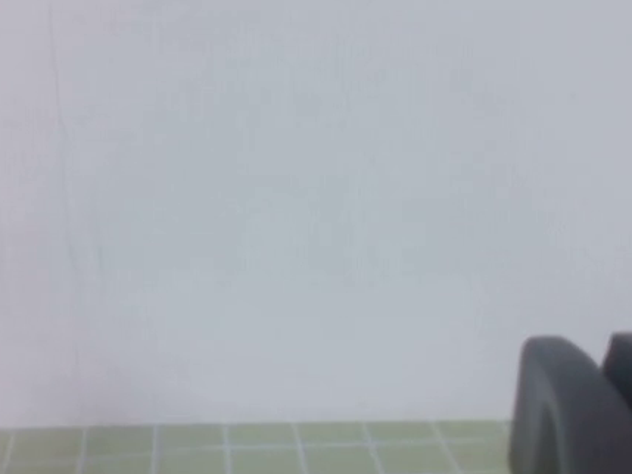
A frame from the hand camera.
Query: What's the distance to the point at column 97, row 112 from the camera position? Roughly is fine. Tell me briefly.
Result: The range from the camera to the point at column 97, row 112 is 23 inches.
Query: What's the distance to the point at column 220, row 100 from the camera position? Roughly is fine. Tell me briefly.
Result: The range from the camera to the point at column 220, row 100 is 23 inches.
Query: What's the distance to the point at column 427, row 19 from the camera position? Roughly is fine. Tell me briefly.
Result: The range from the camera to the point at column 427, row 19 is 23 inches.
Query: What's the distance to the point at column 430, row 355 from the camera position? Roughly is fine. Tell me briefly.
Result: The range from the camera to the point at column 430, row 355 is 25 inches.
Query: What's the distance to the point at column 503, row 27 from the camera position? Roughly is fine. Tell me briefly.
Result: The range from the camera to the point at column 503, row 27 is 23 inches.
Query: What's the distance to the point at column 339, row 77 from the camera position? Roughly is fine. Tell me briefly.
Result: The range from the camera to the point at column 339, row 77 is 23 inches.
